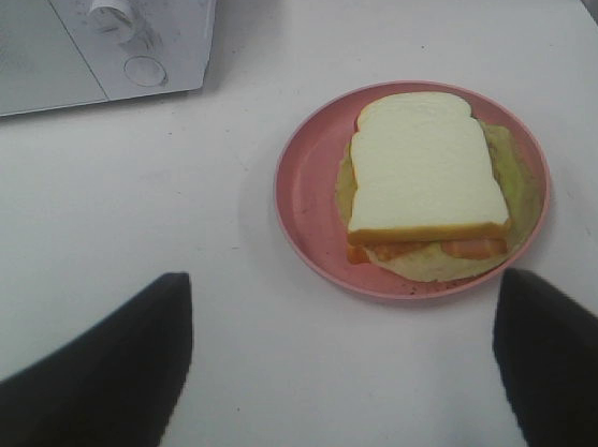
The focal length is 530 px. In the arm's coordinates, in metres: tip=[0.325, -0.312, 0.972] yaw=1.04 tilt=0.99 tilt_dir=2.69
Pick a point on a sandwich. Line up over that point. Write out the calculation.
Sandwich: at (424, 164)
Spot straight below the gripper: below the image
Error right in the image ≈ 0.044 m
Error up in the image ≈ 0.186 m
Image right, in the arm's axes = (cos(yaw), sin(yaw)) = (cos(1.04), sin(1.04)) = (0.506, 0.862)
Image up, in the arm's axes = (-sin(yaw), cos(yaw)) = (-0.862, 0.506)
Move = error right × image right + error up × image up = 0.044 × (0.506, 0.862) + 0.186 × (-0.862, 0.506) = (-0.138, 0.132) m
Goal = tip + move = (0.325, -0.312) + (-0.138, 0.132) = (0.187, -0.180) m
Length of the move = √((-0.138)² + 0.132²) = 0.191 m
Already lined up (within 0.02 m)? 0.191 ≥ 0.02, so no
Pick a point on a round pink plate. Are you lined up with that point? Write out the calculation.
Round pink plate: at (303, 185)
Spot straight below the gripper: below the image
Error right in the image ≈ -0.053 m
Error up in the image ≈ 0.203 m
Image right, in the arm's axes = (cos(yaw), sin(yaw)) = (cos(1.04), sin(1.04)) = (0.506, 0.862)
Image up, in the arm's axes = (-sin(yaw), cos(yaw)) = (-0.862, 0.506)
Move = error right × image right + error up × image up = -0.053 × (0.506, 0.862) + 0.203 × (-0.862, 0.506) = (-0.202, 0.057) m
Goal = tip + move = (0.325, -0.312) + (-0.202, 0.057) = (0.123, -0.255) m
Length of the move = √((-0.202)² + 0.057²) = 0.210 m
Lined up (within 0.02 m)? 0.210 ≥ 0.02, so no
